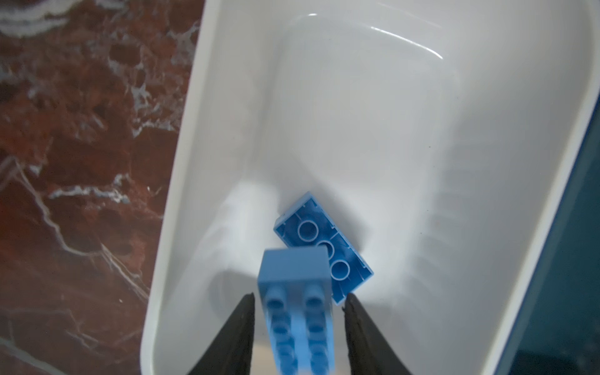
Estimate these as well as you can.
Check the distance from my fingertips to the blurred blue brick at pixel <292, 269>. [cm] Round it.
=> 2
